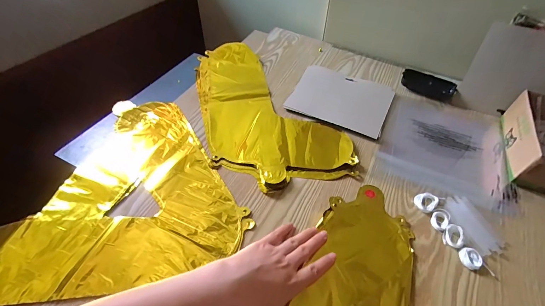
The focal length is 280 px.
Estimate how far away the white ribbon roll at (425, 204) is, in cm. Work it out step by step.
Opposite edges: (413, 201), (439, 201)
Actual size ≈ 4.0 cm
Size in the image = 439 - 413 = 26 px
Distance from the camera = focal length × actual size / size in the image = 280 × 4.0 / 26 = 43.1 cm
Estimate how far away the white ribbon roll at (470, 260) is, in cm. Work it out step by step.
Opposite edges: (459, 258), (482, 258)
Actual size ≈ 3.0 cm
Size in the image = 482 - 459 = 23 px
Distance from the camera = focal length × actual size / size in the image = 280 × 3.0 / 23 = 36.5 cm
